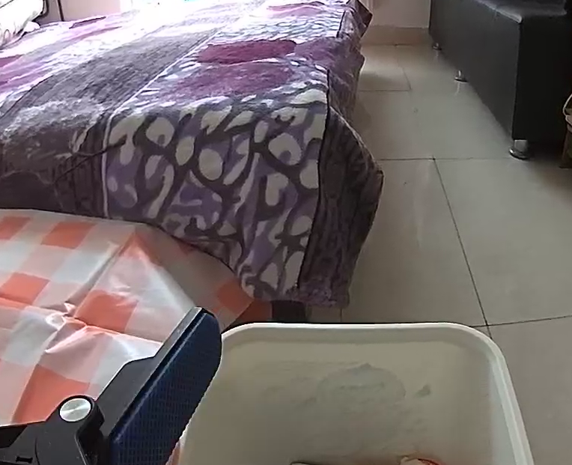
How much distance lies between the surface at <493, 239> and the white trash bin at <508, 415>, point to point? Report lengths in centimetres. about 64 cm
Compare the depth of the white trash bin at <508, 415> and the surface at <493, 239>. Which is farther? the surface at <493, 239>
Say whether the surface at <347, 63> sits closer to the lens than the surface at <96, 81> does. Reply YES or NO. NO
